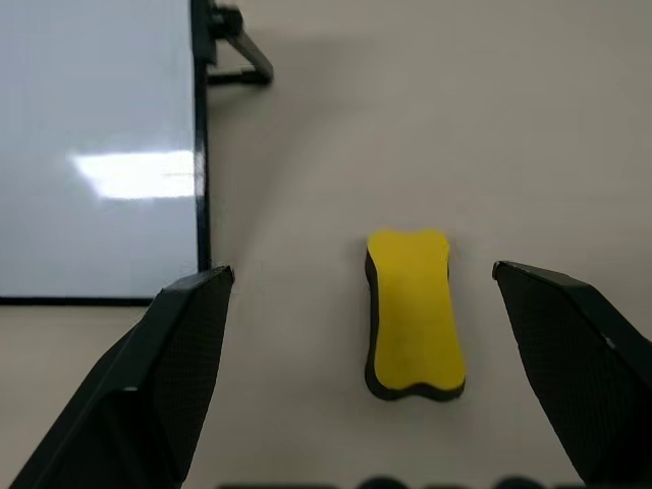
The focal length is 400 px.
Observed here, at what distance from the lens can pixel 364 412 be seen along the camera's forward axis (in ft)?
0.51

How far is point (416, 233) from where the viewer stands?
18.1 centimetres

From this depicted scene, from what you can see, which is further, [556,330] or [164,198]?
[164,198]

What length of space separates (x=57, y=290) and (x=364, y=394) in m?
0.15

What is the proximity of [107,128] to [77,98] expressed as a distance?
0.02m

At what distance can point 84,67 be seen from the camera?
179 millimetres

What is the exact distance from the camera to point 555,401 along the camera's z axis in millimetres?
78

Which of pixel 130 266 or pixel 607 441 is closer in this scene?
pixel 607 441

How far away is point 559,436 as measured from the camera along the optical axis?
0.08 meters

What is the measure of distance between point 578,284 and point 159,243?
0.17m

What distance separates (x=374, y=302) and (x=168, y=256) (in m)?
0.10

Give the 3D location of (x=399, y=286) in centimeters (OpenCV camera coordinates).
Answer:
(3.3, 1.8, 16.9)

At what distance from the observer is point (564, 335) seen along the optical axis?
0.242ft

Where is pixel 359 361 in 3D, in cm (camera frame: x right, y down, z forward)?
(1.6, 4.9, 16.9)

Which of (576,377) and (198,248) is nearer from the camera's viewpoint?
(576,377)

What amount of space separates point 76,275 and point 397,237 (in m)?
0.15

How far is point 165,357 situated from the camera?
0.207ft

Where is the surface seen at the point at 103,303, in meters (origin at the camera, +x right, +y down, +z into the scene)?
(-0.102, 0.028, 0.187)

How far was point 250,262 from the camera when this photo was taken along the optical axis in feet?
0.64

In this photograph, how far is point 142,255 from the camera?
0.611 feet

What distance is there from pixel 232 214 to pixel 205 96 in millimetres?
58
